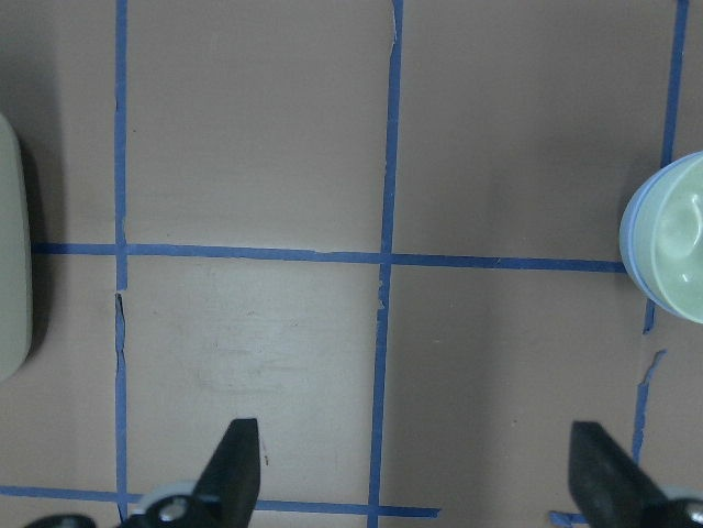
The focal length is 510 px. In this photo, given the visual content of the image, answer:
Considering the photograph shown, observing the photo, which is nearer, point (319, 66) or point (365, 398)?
point (319, 66)

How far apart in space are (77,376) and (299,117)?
1.049 ft

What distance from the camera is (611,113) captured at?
1.442ft

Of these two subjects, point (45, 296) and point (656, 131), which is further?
point (45, 296)

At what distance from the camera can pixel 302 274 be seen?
463 millimetres

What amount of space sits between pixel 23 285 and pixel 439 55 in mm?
416

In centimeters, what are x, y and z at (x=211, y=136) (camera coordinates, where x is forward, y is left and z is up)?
(45.3, 12.7, 11.5)

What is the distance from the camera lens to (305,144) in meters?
0.45

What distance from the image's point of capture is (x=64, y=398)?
19.06 inches

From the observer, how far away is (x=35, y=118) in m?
0.46

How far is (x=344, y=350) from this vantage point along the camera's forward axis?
0.47m

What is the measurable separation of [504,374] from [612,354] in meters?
0.10

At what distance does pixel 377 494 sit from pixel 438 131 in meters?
0.34

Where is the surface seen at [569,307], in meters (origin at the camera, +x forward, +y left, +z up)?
(0.458, -0.194, -0.037)

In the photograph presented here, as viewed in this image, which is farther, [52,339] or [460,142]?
[52,339]

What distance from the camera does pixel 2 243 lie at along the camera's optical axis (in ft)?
1.42

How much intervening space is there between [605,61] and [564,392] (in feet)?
0.96

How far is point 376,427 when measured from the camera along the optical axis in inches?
18.73

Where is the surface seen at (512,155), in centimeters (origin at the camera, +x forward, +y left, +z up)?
(44.6, -13.8, 9.7)

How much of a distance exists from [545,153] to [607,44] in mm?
104

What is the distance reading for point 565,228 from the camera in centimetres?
45.1
